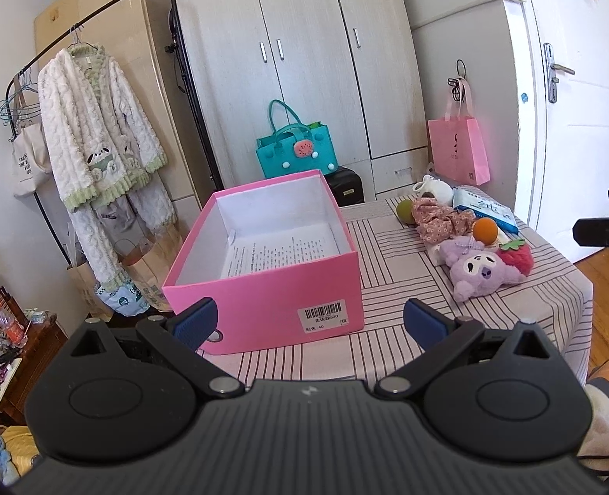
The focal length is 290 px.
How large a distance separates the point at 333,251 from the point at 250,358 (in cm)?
21.8

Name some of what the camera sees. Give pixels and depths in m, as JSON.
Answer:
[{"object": "red strawberry plush", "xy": [518, 258], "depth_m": 0.306}, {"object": "open pink box", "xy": [267, 293], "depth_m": 0.279}, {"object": "orange ball", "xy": [486, 229], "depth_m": 0.358}, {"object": "purple plush", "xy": [481, 269], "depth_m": 0.306}, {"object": "floral cloth", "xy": [442, 219], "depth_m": 0.397}, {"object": "blue wipes packet", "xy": [485, 209], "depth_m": 0.418}]

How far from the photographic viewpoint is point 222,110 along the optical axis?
3.584 feet

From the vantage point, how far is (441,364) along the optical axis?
6.5 cm

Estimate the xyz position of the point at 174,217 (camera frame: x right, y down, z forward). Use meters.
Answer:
(-0.644, -0.142, 1.339)

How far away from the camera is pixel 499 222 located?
1.317 feet

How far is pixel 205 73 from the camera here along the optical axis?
3.276 feet

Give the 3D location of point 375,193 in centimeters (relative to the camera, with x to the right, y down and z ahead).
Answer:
(36.1, -27.0, 143.1)

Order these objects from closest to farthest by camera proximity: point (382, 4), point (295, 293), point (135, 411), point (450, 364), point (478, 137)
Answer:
point (135, 411), point (450, 364), point (295, 293), point (478, 137), point (382, 4)

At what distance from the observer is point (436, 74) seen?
3.471ft

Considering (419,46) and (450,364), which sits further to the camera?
(419,46)

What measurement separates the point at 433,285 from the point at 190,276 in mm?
316

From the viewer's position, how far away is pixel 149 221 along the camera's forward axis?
4.068 ft

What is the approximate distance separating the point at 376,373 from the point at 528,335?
22.1 cm

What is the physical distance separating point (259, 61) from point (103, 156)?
72.9 cm

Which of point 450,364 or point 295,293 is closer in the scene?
point 450,364

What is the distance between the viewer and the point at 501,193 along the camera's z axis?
0.906m

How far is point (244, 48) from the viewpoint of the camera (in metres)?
0.981
